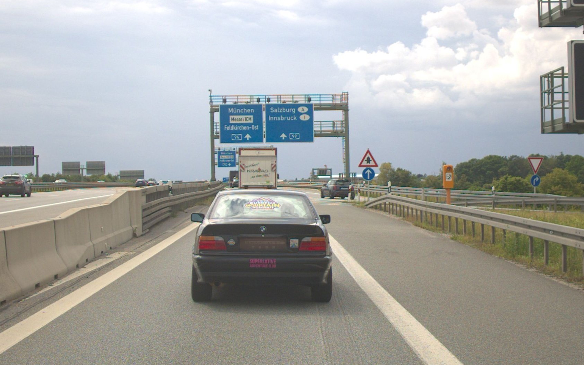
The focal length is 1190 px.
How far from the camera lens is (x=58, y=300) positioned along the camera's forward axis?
14.4 metres

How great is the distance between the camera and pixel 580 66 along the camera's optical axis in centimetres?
2309

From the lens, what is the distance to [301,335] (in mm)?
11304

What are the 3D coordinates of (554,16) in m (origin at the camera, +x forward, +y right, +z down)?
(25.20, 5.56, -3.49)

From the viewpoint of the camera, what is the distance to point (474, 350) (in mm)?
10486

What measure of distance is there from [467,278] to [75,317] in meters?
7.22

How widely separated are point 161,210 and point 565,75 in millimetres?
12483

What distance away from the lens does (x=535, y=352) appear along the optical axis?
10513 mm

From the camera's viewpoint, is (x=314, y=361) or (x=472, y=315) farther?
(x=472, y=315)

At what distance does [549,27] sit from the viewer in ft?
83.2

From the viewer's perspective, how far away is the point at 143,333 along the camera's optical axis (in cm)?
1141

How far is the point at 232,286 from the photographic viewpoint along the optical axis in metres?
12.7

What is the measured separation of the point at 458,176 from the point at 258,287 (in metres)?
30.9

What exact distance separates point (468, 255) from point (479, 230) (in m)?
8.81

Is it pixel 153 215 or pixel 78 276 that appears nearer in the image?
pixel 78 276

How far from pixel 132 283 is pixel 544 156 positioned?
58.7 metres

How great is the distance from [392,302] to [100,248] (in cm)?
808

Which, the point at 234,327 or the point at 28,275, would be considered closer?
the point at 234,327

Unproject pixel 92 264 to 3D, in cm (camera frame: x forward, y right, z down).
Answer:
(1973, -332, 136)

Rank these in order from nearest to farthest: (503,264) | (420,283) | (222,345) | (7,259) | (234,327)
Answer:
(222,345) < (234,327) < (7,259) < (420,283) < (503,264)

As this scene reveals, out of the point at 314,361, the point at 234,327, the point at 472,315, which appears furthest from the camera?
the point at 472,315

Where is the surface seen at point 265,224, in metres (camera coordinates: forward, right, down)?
(12.88, -0.29, 0.45)

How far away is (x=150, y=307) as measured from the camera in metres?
13.6
